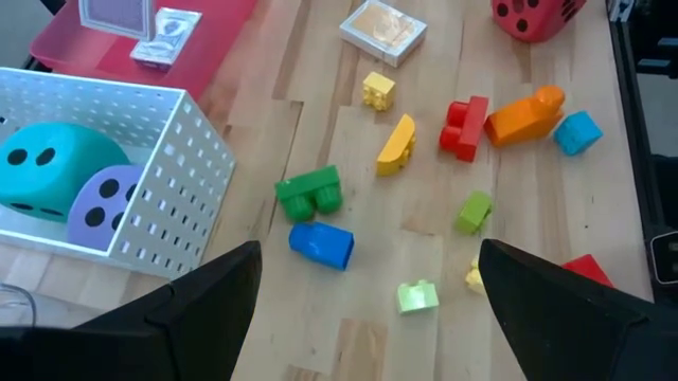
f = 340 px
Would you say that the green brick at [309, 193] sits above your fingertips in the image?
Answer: Yes
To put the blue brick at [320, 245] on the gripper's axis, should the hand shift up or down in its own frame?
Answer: Down
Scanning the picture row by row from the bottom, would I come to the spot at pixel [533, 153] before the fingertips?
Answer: No
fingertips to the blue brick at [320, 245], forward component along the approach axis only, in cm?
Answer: Approximately 18.2cm
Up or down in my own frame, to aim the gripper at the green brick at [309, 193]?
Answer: Down
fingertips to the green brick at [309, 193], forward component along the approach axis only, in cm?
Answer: Approximately 22.2cm
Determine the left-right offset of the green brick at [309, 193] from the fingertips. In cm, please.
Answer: 4.2cm to the left
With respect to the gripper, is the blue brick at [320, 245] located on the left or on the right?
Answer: Left
